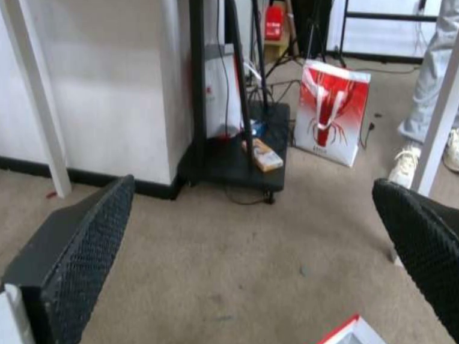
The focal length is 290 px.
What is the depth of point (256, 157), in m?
1.15
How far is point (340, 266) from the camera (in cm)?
89.6
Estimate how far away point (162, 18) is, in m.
0.91
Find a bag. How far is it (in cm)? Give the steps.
Pixel: (333, 92)
Edges: (298, 107), (362, 119)
Apparent size = √((362 − 298)² + (119 − 107)²) = 65 px
Physical size ≈ 28.0 cm
Depth = focal length × physical size ÷ apparent size = 290 × 28.0 ÷ 65 = 124.9 cm
